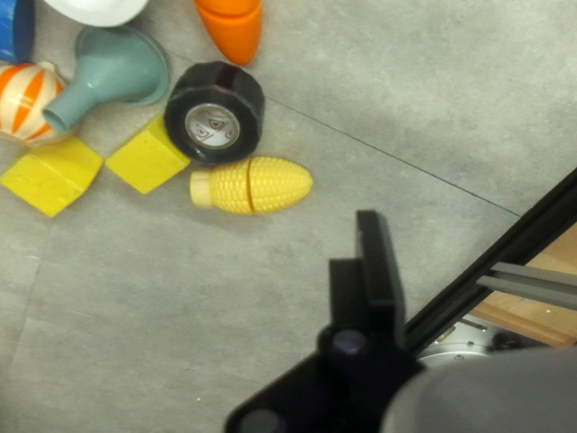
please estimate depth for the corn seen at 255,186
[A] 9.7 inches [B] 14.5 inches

B

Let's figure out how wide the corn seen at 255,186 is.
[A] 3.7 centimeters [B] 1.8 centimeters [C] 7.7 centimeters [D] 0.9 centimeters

A

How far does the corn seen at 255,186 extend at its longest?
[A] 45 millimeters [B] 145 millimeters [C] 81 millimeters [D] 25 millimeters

C

